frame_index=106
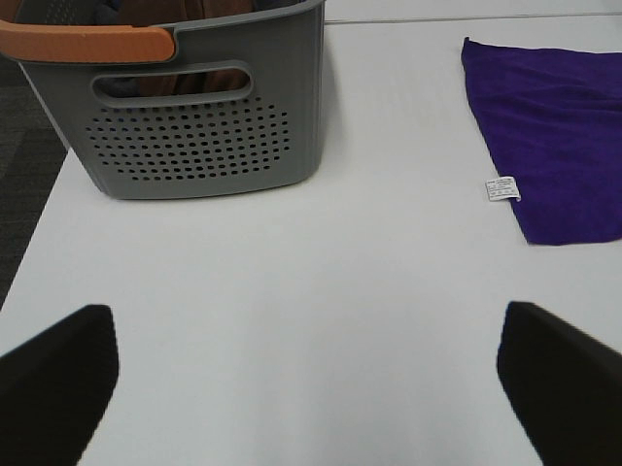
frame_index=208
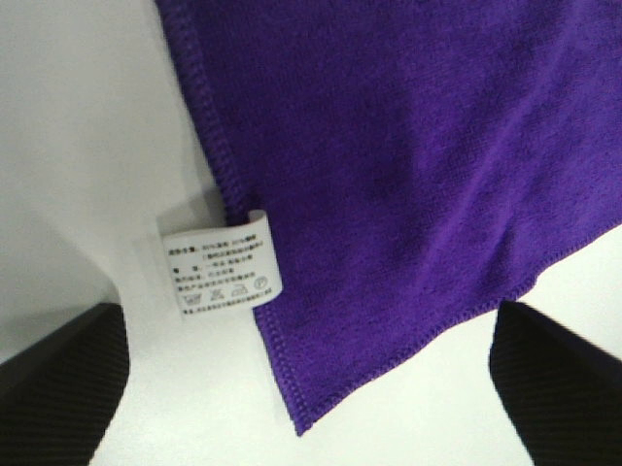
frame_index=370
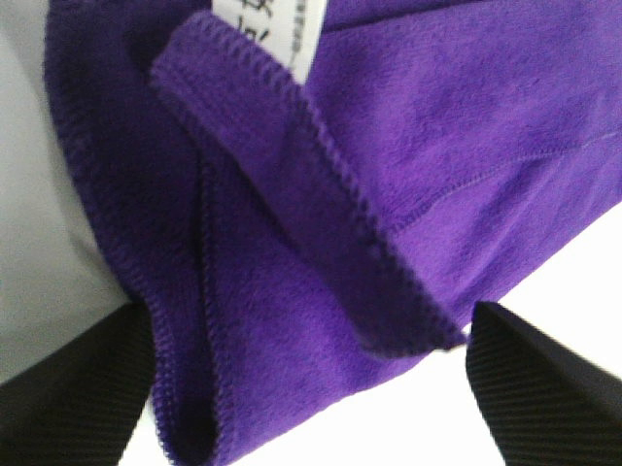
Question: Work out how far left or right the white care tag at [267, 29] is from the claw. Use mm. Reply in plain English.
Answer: In the left-right direction, the white care tag at [267, 29] is displaced from the claw by 9 millimeters to the left.

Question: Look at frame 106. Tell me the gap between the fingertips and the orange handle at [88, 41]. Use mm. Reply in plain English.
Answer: Distance from the claw tips to the orange handle at [88, 41] is estimated at 296 millimeters.

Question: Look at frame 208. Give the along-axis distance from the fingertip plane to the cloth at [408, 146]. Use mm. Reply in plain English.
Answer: The cloth at [408, 146] lies ahead of the gripper tips, along the gripper axis, by 43 millimeters.

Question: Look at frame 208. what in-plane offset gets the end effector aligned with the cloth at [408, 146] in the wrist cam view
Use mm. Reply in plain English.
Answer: The horizontal and vertical correction to target the cloth at [408, 146] is 31 millimeters to the right and 39 millimeters up.

